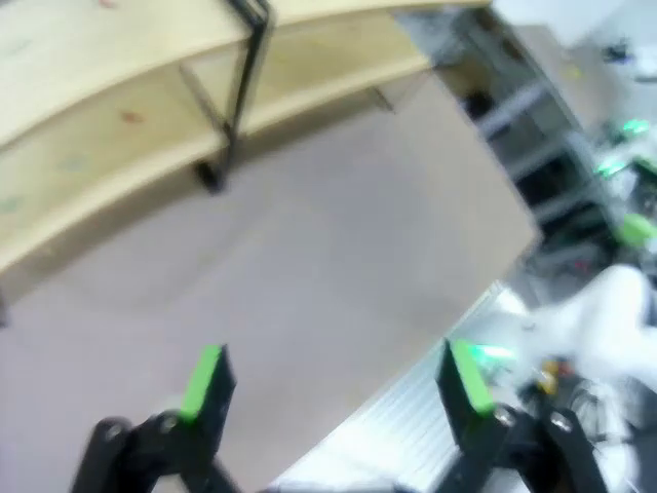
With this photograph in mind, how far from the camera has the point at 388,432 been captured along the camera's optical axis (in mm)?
724

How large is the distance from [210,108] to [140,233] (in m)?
0.222

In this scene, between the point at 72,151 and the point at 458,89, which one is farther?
the point at 458,89

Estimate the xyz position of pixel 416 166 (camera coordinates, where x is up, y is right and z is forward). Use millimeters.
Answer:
(174, 177, 734)

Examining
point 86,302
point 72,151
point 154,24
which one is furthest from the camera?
point 86,302

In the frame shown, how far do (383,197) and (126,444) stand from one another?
0.643m

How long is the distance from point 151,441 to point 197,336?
1.492 feet

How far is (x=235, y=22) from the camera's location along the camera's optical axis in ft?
0.882

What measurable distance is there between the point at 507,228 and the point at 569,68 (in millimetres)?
1307

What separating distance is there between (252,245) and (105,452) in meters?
0.510

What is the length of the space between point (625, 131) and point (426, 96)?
1.713 meters

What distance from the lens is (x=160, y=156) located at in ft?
1.312

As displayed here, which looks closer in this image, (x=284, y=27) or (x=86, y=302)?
(x=284, y=27)

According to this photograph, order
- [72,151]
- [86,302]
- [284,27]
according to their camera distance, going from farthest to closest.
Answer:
[86,302] → [72,151] → [284,27]

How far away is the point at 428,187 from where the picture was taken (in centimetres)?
73.2

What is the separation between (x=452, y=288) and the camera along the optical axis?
2.270ft

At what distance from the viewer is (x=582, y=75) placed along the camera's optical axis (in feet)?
4.781

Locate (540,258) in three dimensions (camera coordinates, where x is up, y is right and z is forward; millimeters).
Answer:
(-33, 1190, 1877)

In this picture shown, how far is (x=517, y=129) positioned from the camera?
2307 mm

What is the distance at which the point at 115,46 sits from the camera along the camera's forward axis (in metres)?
0.227

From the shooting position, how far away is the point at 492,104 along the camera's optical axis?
214.8 centimetres

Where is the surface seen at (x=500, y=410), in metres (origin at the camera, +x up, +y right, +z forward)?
(-0.044, 0.048, 0.090)

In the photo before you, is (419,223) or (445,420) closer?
(419,223)
